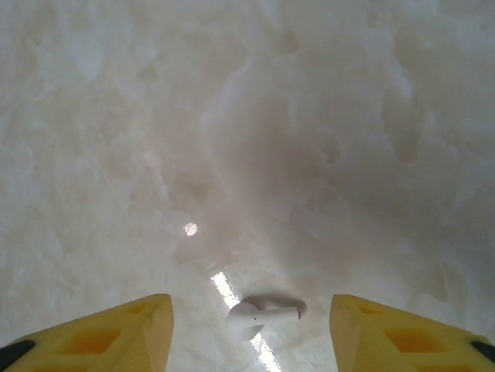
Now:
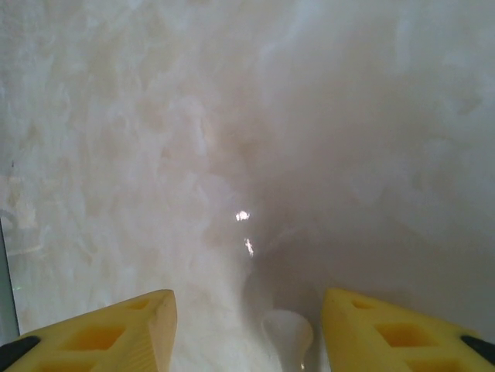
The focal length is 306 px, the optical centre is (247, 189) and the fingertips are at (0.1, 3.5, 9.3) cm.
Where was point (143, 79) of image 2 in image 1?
[106, 137]
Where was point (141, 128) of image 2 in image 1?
[108, 177]
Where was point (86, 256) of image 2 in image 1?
[67, 289]
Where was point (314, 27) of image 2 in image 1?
[238, 102]
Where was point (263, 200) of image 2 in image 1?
[215, 225]
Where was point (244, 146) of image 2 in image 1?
[197, 188]
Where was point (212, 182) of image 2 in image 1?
[175, 216]
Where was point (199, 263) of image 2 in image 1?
[172, 278]
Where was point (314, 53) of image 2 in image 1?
[240, 121]
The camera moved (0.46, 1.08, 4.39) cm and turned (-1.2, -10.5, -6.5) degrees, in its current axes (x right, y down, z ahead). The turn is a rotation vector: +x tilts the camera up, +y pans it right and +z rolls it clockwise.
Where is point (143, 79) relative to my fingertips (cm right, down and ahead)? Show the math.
Same point in image 1: (106, 137)
Lens distortion: small
Corrected for the turn = (106, 137) rotated by (1.2, 10.5, 6.5) degrees = (175, 122)
Disparity in y = 122 - 79 = 43 px
Pixels from centre = 122 - 189 = -67 px
Depth = (focal length · move down - pixels from centre · move ahead) / disparity = (306 · 1.08 - (-67) · 4.39) / 43 = (330.48 - (-294.13)) / 43 = 624.61 / 43 = 14.5 cm
Right of the camera = (x - centre x) · depth / focal length = (143 - 247) · 14.5 / 306 = -4.9 cm
Down from the camera = (y - centre y) · depth / focal length = (79 - 189) · 14.5 / 306 = -5.2 cm
Offset = (right, down, depth) - fingertips = (-4.9, -5.2, 14.5) - (0.1, 3.5, 9.3) = (-5.0, -8.7, 5.2) cm
Between the fingers? no
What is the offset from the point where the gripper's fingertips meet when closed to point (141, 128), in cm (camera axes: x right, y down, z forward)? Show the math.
Same point in image 1: (108, 177)
Lens distortion: small
Corrected for the turn = (108, 177) rotated by (1.2, 10.5, 6.5) degrees = (173, 160)
Disparity in x = 173 - 141 = 32 px
Pixels from centre = 173 - 247 = -74 px
Depth = (focal length · move right - pixels from centre · move ahead) / disparity = (306 · 0.46 - (-74) · 4.39) / 32 = (140.76 - (-324.86)) / 32 = 465.62 / 32 = 14.6 cm
Right of the camera = (x - centre x) · depth / focal length = (141 - 247) · 14.6 / 306 = -5.1 cm
Down from the camera = (y - centre y) · depth / focal length = (128 - 189) · 14.6 / 306 = -2.9 cm
Offset = (right, down, depth) - fingertips = (-5.1, -2.9, 14.6) - (0.1, 3.5, 9.3) = (-5.2, -6.4, 5.3) cm
Between the fingers? no
